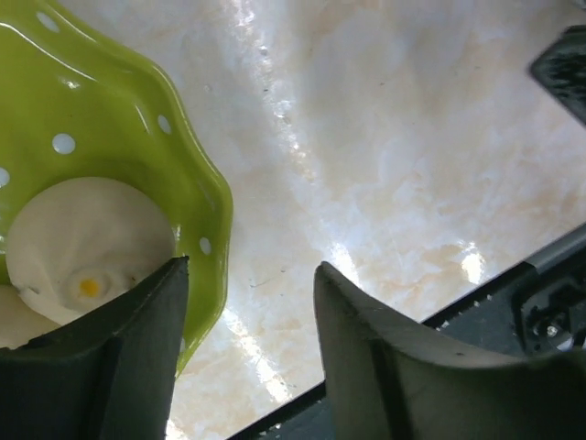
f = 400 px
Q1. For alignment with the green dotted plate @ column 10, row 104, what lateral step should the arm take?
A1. My estimate is 3.2 in to the left.

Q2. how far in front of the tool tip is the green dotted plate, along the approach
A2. That'd be 1.3 in.

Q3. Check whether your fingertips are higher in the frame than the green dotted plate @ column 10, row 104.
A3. No.

